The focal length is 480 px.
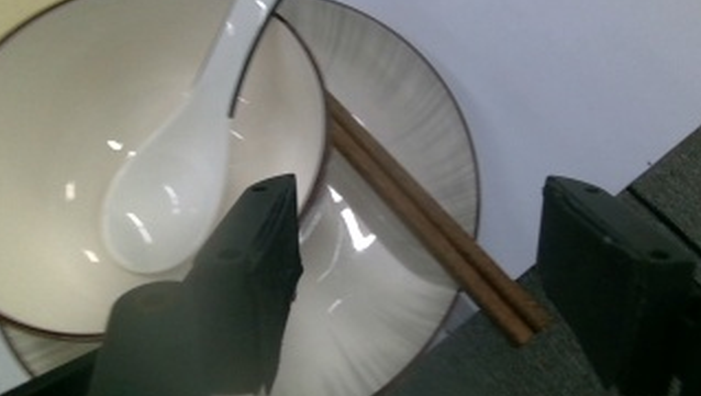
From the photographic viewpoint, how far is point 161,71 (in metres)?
0.174

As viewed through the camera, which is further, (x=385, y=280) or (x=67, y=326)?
(x=385, y=280)

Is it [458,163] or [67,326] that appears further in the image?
[458,163]

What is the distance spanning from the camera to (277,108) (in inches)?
6.99

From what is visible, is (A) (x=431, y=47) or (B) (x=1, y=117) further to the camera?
(A) (x=431, y=47)

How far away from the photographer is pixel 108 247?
0.173 metres

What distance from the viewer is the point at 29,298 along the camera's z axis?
0.452 feet

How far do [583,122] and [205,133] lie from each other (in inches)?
6.66

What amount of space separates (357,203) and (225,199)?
5.2cm

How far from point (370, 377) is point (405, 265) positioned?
0.043 meters

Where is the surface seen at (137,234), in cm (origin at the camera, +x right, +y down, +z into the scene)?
(-7.5, 1.3, 17.3)

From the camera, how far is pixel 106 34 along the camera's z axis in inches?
6.42

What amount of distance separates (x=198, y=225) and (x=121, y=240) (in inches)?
1.10

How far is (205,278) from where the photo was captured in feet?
0.237

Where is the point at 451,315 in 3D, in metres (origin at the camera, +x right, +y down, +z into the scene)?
(0.037, 0.042, 0.171)

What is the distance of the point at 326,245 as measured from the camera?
19.4cm

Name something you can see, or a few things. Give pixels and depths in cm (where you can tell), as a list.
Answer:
- plate (407, 137): 20.0 cm
- chopsticks (429, 229)
- bowl (34, 137): 15.9 cm

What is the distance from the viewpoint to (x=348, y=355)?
0.562ft
